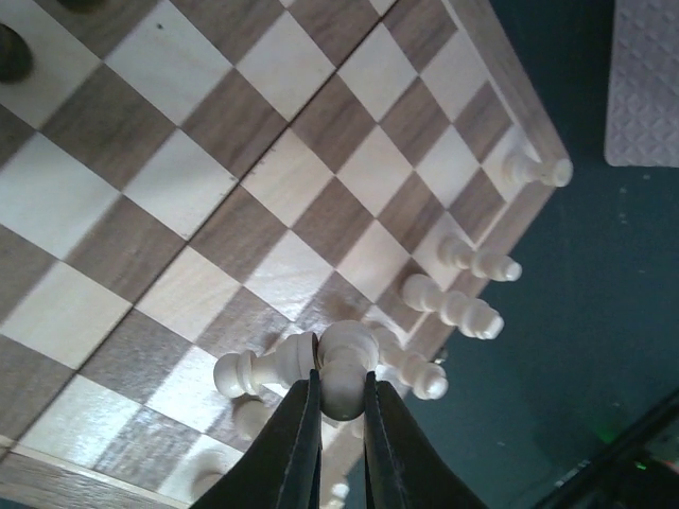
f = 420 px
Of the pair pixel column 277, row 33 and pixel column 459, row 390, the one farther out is pixel column 459, row 390.
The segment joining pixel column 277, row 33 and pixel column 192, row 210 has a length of 7.5 centimeters.
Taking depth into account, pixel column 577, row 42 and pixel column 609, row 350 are 25.5 centimeters apart.
